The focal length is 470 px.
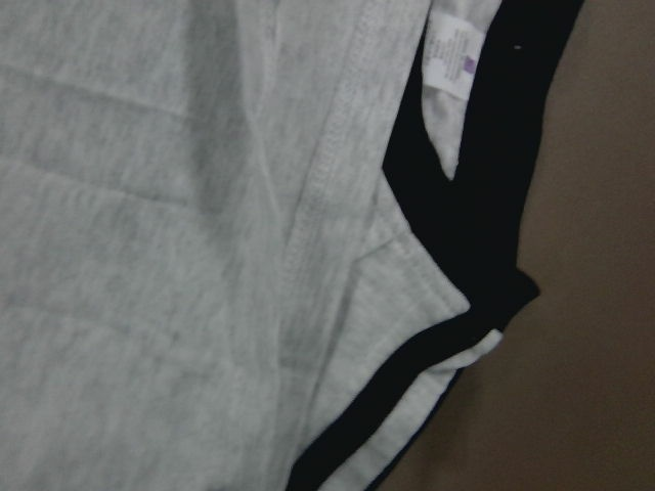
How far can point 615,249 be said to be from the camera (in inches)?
7.12

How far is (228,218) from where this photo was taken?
0.146 m

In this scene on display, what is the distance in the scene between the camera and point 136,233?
141 mm

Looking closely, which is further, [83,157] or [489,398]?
[489,398]

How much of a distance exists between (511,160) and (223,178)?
101mm

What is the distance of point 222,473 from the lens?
142mm

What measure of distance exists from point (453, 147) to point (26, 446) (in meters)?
0.160

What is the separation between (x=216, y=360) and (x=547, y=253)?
0.123 m

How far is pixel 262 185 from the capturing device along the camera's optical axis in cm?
14.9

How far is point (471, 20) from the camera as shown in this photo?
168 mm

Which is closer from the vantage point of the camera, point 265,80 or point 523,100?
point 265,80

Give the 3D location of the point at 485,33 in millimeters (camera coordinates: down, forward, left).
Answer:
(-75, 169, -56)

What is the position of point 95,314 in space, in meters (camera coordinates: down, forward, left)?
(0.021, 0.137, 0.068)

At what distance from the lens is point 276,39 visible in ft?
0.495

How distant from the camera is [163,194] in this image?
0.143m

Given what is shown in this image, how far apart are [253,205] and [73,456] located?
8.9 centimetres

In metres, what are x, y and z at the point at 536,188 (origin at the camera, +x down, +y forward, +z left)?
(-0.020, 0.174, -0.076)

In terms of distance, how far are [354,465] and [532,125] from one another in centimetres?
13.4

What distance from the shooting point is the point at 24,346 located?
0.133 m

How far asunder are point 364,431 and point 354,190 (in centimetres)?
7.7
